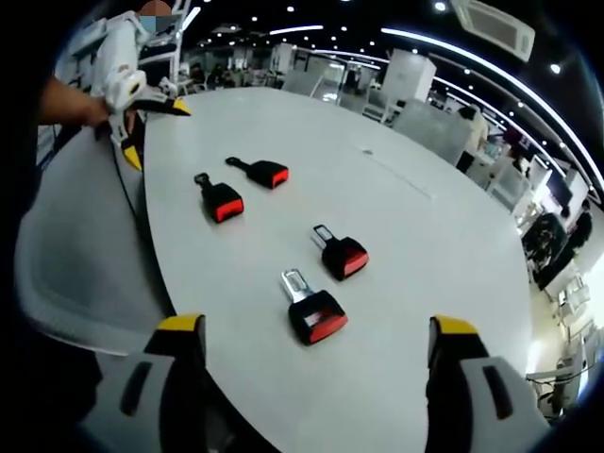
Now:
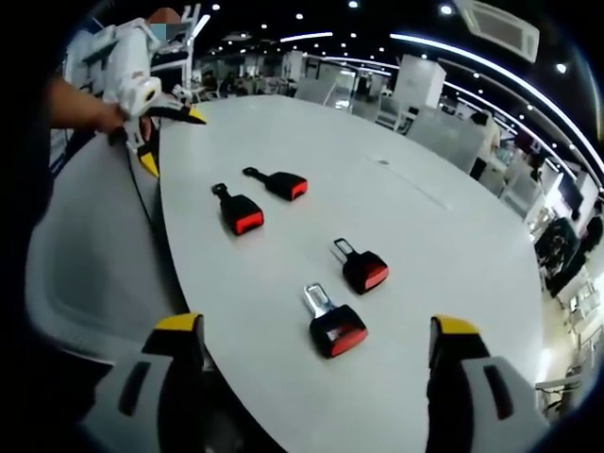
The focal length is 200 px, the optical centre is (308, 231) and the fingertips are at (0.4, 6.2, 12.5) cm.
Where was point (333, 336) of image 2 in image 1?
[311, 321]
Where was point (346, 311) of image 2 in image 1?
[325, 297]
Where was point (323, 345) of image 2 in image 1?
[301, 331]
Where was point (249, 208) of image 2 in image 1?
[229, 195]
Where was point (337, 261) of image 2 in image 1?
[316, 248]
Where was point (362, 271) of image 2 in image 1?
[341, 256]
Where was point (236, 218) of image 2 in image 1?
[216, 206]
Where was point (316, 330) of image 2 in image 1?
[295, 316]
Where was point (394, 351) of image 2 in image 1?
[375, 338]
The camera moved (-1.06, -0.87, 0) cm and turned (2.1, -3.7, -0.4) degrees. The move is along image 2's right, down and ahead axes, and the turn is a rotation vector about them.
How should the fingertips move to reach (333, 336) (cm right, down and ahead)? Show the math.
In image 1: (311, 321)
Lens distortion: too large to triangulate
Depth by eye ~ 18.0 cm
Right of the camera ~ 2.5 cm
Down from the camera ~ 10.5 cm
Offset = (right, down, depth) - fingertips = (2.5, 10.5, 18.0) - (0.4, 6.2, 12.5) = (2.1, 4.3, 5.5) cm
Between the fingers? no
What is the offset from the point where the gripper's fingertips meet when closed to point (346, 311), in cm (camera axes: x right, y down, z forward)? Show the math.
In image 1: (325, 297)
Lens distortion: small
With the camera's turn undone = (325, 297) rotated by (-2.1, 3.7, 0.4) degrees = (338, 306)
Disparity in x = 338 - 346 = -8 px, too small to triangulate
Depth by eye ~ 20.2 cm
Right of the camera ~ 4.1 cm
Down from the camera ~ 8.8 cm
Offset = (right, down, depth) - fingertips = (4.1, 8.8, 20.2) - (0.4, 6.2, 12.5) = (3.7, 2.6, 7.7) cm
Between the fingers? no
